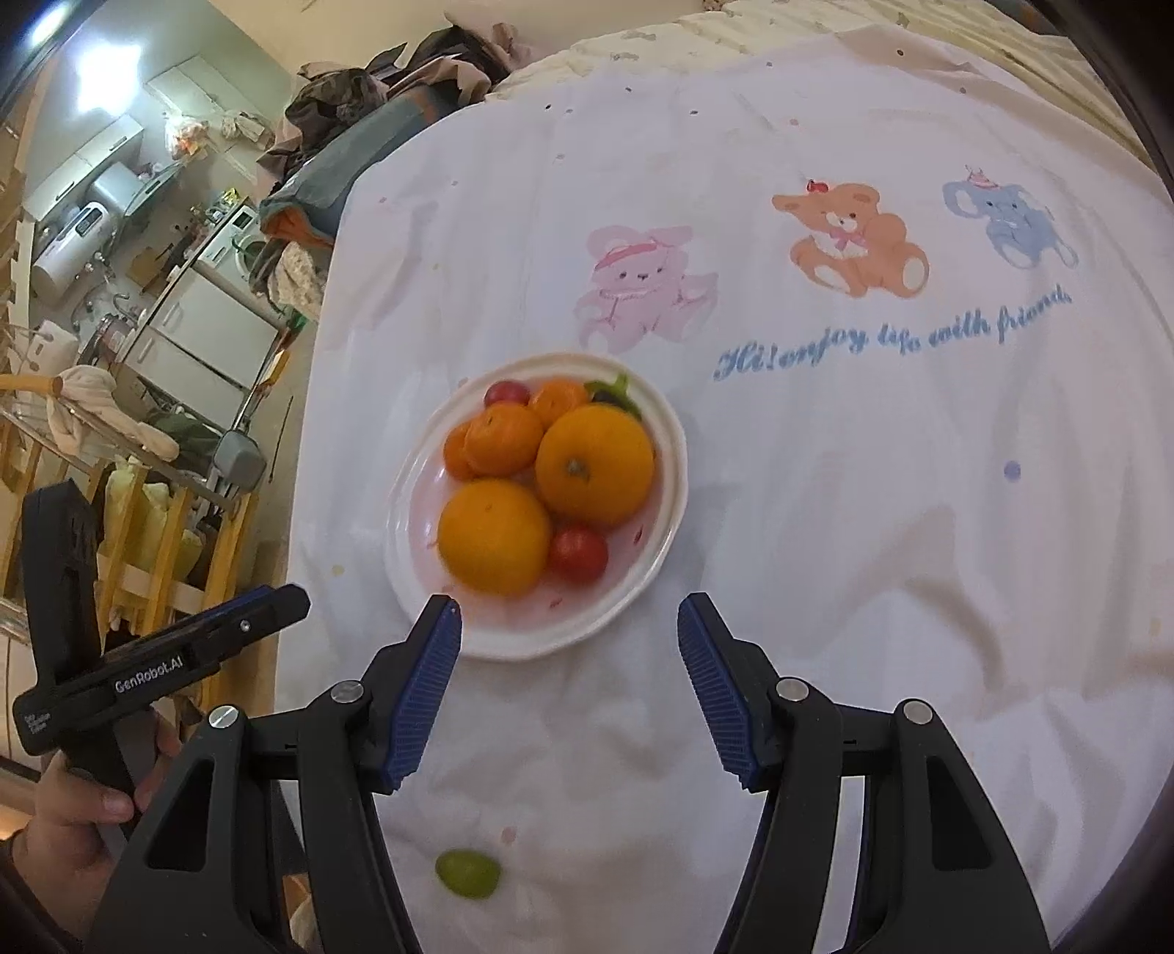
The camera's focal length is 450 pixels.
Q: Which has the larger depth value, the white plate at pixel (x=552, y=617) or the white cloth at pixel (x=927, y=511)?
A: the white plate
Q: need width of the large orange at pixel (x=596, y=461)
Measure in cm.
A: 5.9 centimeters
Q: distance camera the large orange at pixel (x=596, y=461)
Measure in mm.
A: 213 millimeters
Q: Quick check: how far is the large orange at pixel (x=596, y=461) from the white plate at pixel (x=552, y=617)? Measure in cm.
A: 8.4 centimeters
